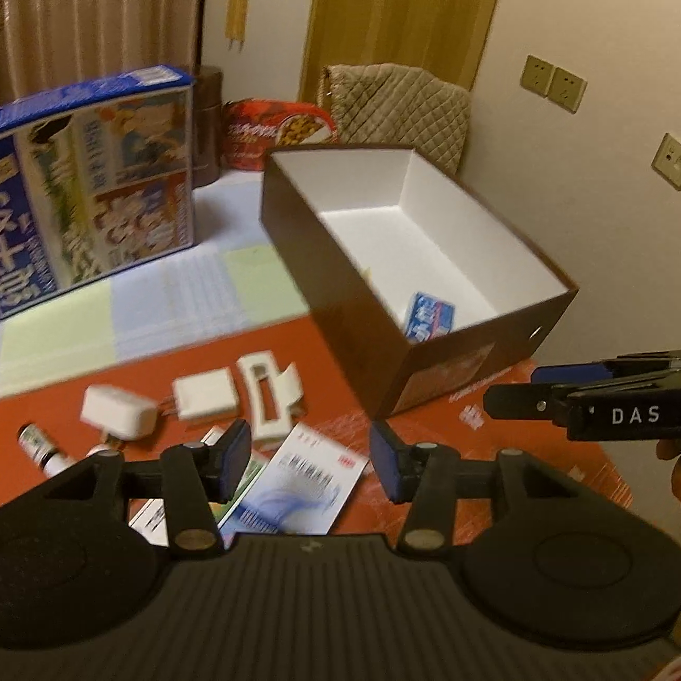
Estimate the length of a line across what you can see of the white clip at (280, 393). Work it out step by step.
Physical size ≈ 4.5 cm
Opposite edges: (250, 400), (302, 389)
Apparent size = √((302 - 250)² + (400 - 389)²) = 53 px
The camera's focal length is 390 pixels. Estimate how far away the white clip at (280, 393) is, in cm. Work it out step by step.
Distance from the camera = focal length × physical size / apparent size = 390 × 4.5 / 53 = 33.1 cm
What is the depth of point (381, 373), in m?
0.316
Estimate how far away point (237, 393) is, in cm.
35.8
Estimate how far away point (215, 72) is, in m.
0.480
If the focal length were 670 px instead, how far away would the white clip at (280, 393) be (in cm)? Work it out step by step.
Distance from the camera = focal length × physical size / apparent size = 670 × 4.5 / 53 = 56.9 cm
